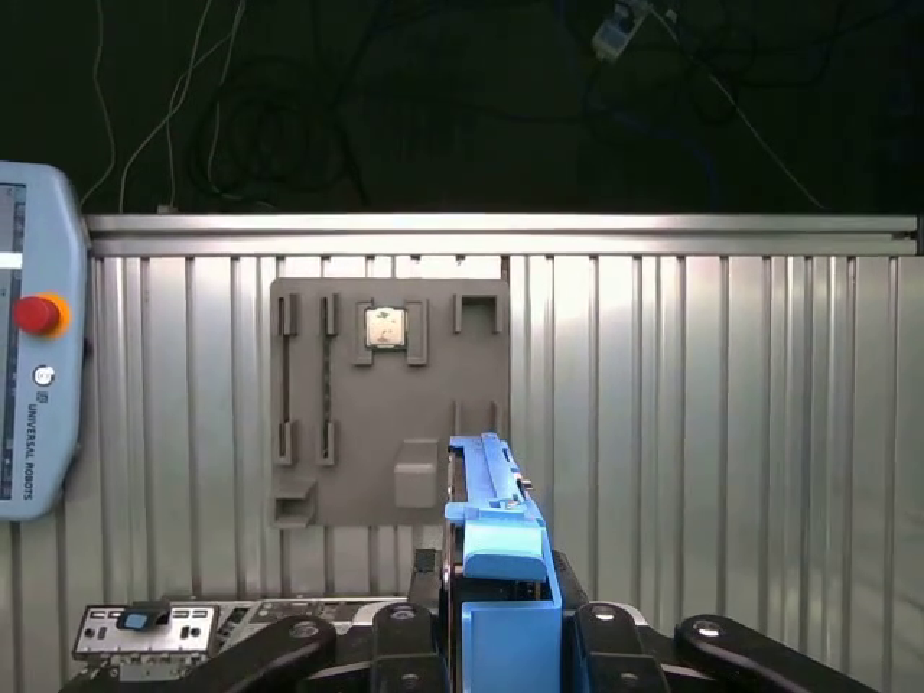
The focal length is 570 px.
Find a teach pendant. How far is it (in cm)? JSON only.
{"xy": [35, 361], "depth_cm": 46.5}
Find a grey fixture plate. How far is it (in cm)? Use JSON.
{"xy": [389, 389], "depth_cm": 50.1}
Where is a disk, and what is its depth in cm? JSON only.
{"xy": [497, 556], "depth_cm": 12.2}
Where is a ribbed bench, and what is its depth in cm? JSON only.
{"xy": [695, 432], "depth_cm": 52.0}
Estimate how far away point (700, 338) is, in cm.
51.8
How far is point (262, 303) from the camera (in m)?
0.506
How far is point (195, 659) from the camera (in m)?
0.385
